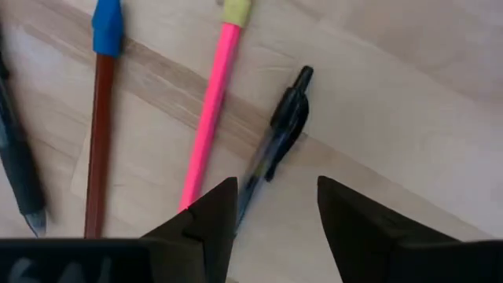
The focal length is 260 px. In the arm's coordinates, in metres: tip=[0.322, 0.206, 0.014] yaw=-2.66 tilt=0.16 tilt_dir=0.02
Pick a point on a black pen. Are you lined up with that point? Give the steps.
Black pen: at (275, 145)
Going straight down, the gripper lands at: (278, 174)
Offset right in the picture ≈ -0.001 m
Offset up in the picture ≈ 0.015 m
Picture right, in the arm's axes = (cos(yaw), sin(yaw)) = (cos(-2.66), sin(-2.66)) = (-0.886, -0.463)
Picture up, in the arm's axes = (-sin(yaw), cos(yaw)) = (0.463, -0.886)
Move = offset right × picture right + offset up × picture up = -0.001 × (-0.886, -0.463) + 0.015 × (0.463, -0.886) = (0.008, -0.013) m
Target = tip + move = (0.322, 0.206) + (0.008, -0.013) = (0.330, 0.193) m
Distance to move = √(0.008² + (-0.013)²) = 0.015 m
Lined up (within 0.02 m)? 0.015 < 0.02, so yes
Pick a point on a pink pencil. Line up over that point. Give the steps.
Pink pencil: at (206, 109)
Going straight down, the gripper lands at: (278, 174)
Offset right in the picture ≈ -0.032 m
Offset up in the picture ≈ 0.031 m
Picture right, in the arm's axes = (cos(yaw), sin(yaw)) = (cos(-2.66), sin(-2.66)) = (-0.886, -0.463)
Picture up, in the arm's axes = (-sin(yaw), cos(yaw)) = (0.463, -0.886)
Move = offset right × picture right + offset up × picture up = -0.032 × (-0.886, -0.463) + 0.031 × (0.463, -0.886) = (0.043, -0.013) m
Target = tip + move = (0.322, 0.206) + (0.043, -0.013) = (0.365, 0.193) m
Distance to move = √(0.043² + (-0.013)²) = 0.045 m
Lined up already (within 0.02 m)? 0.045 ≥ 0.02, so no
